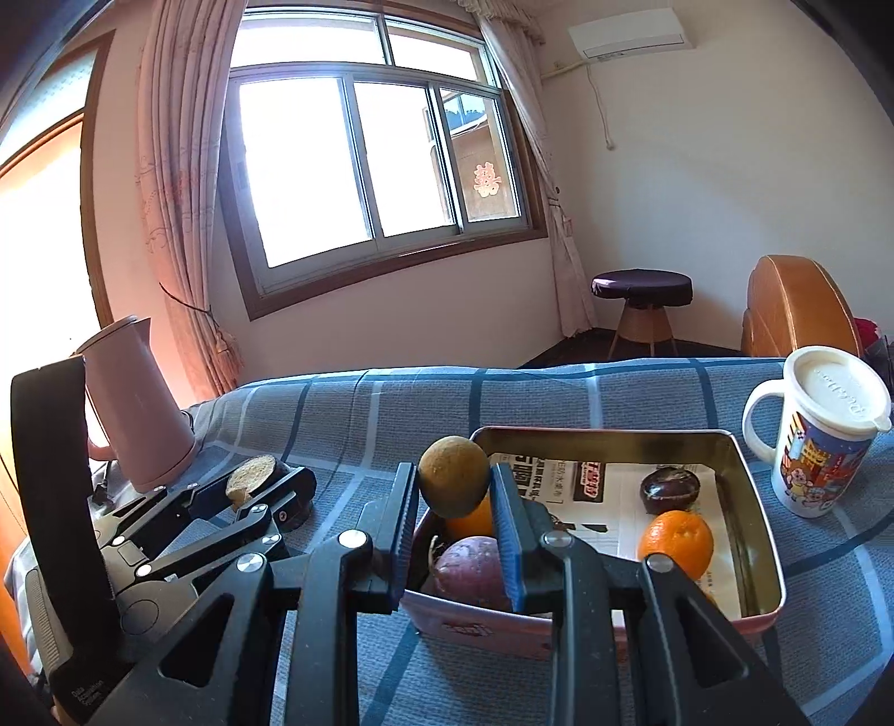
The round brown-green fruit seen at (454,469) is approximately 2.6 centimeters in width.
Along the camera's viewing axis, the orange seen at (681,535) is 14.1 centimeters out.
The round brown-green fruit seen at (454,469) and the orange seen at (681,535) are 13.6 centimeters apart.
